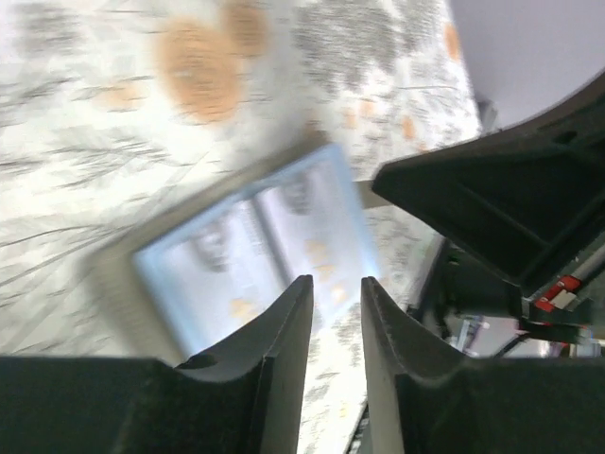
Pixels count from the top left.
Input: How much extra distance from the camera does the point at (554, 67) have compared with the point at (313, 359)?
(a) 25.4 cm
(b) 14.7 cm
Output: a
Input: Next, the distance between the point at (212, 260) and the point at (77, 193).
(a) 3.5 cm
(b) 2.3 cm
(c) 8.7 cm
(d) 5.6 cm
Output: d
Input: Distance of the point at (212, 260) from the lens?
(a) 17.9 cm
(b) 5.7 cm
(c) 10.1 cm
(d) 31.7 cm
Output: a
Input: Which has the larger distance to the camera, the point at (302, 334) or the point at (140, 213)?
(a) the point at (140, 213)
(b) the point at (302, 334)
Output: a
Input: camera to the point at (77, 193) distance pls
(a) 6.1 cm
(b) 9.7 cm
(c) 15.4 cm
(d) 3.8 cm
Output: c
